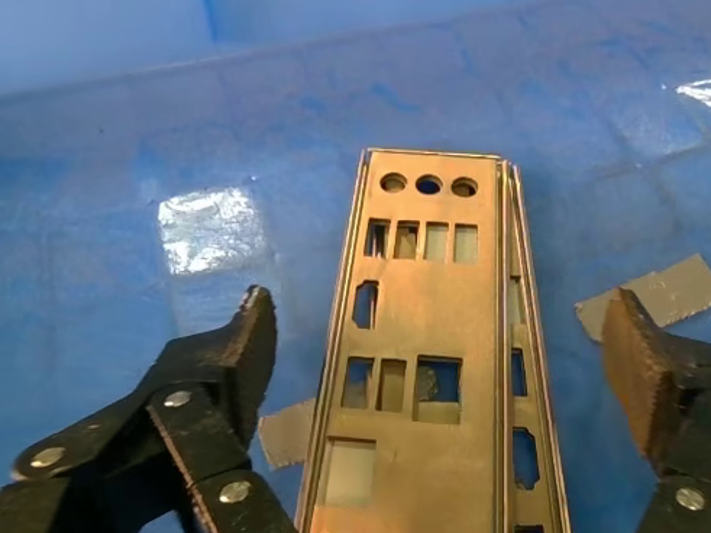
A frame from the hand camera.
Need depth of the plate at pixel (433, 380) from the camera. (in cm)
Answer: 15.7 cm
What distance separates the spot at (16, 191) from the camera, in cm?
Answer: 20.1 cm
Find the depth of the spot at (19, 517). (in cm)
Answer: 8.9 cm
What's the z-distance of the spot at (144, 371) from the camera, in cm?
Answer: 16.5 cm
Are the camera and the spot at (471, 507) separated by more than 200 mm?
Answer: No
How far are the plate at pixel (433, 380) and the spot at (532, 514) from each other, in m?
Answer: 0.039 m
